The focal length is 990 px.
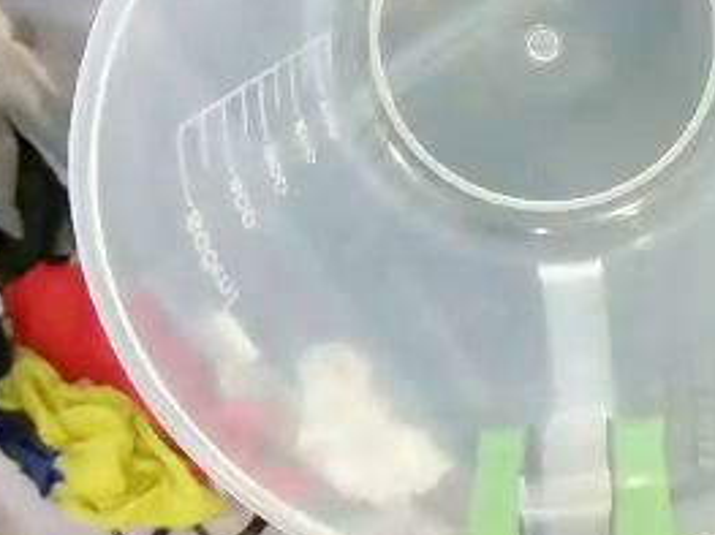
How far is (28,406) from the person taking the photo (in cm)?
158.0

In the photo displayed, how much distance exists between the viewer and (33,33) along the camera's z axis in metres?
1.595

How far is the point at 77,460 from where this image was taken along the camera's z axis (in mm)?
1575

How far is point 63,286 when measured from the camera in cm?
156.0

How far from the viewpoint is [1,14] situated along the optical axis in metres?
1.597

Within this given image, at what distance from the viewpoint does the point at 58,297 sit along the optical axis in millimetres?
1560
